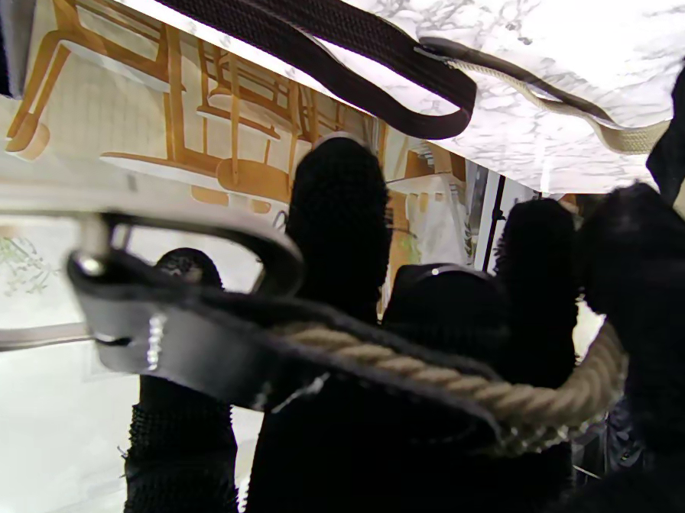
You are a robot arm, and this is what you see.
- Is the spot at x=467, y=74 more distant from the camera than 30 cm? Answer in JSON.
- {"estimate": true}
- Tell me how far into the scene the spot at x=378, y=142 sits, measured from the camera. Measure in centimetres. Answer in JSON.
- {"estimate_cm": 102.8}
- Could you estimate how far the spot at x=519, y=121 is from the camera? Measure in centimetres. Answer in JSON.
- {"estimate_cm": 52.3}
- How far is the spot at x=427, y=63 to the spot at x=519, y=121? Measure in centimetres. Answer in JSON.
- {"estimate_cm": 20.4}
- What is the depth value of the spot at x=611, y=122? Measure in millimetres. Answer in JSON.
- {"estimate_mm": 461}
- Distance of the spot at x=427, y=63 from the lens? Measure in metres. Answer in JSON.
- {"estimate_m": 0.385}
